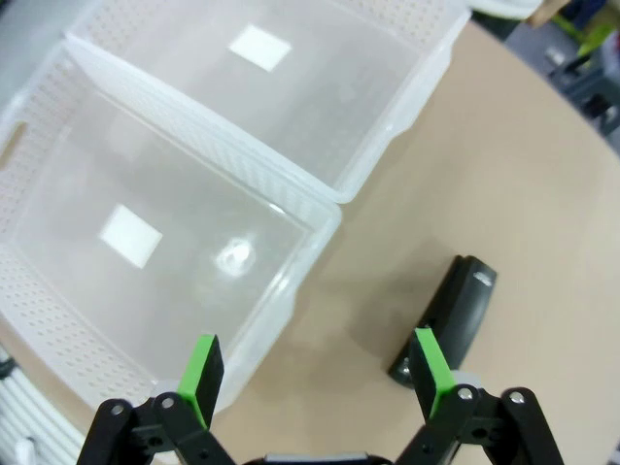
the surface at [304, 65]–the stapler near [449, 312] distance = 244 millimetres
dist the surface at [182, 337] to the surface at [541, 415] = 260 millimetres
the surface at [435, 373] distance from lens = 117 millimetres
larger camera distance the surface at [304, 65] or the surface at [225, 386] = the surface at [304, 65]
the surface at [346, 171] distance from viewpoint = 287 millimetres
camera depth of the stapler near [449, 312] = 242 millimetres
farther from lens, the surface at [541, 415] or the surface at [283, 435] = the surface at [283, 435]
